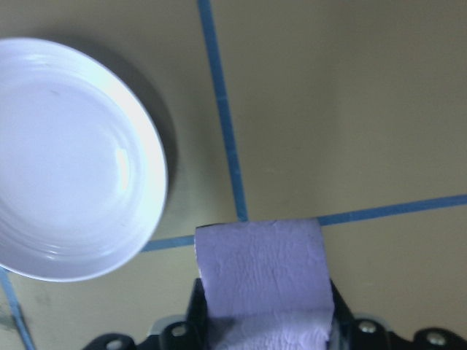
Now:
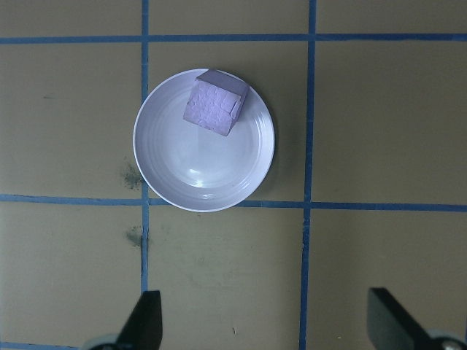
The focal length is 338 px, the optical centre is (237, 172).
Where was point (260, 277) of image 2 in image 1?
hidden
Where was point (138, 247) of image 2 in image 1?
[13, 330]
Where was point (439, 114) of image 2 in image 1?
[439, 49]
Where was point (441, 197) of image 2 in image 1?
[450, 184]
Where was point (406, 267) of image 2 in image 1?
[406, 290]
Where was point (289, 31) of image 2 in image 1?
out of view
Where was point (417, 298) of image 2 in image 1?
[425, 326]
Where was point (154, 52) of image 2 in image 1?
out of view
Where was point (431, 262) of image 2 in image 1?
[441, 277]
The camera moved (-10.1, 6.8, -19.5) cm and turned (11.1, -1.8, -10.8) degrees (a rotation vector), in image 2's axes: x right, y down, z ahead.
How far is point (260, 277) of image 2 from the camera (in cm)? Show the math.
In image 1: hidden, so can't triangulate
Depth by eye ~ 50.3 cm
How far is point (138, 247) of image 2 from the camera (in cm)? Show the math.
In image 1: (13, 330)
Lens distortion: small
Corrected for the turn = (13, 330) rotated by (-11.1, 1.8, 10.8) degrees = (-28, 363)
Shift in x = -28 - 138 = -166 px
Pixels from centre = -28 - 237 = -265 px
Depth = (focal length * move right - pixels from centre * move ahead) / shift = (338 * (-10.1) - (-265) * (-19.5)) / (-166) = (-3413.8 - 5167.5) / (-166) = -8581.3 / (-166) = 51.7 cm
